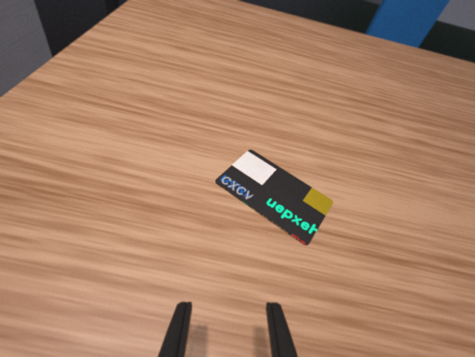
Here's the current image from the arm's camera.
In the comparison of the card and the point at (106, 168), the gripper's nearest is the card.
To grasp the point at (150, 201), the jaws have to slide left.
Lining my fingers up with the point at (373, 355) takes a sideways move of 8.2 cm right.
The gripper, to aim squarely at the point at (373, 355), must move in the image down.
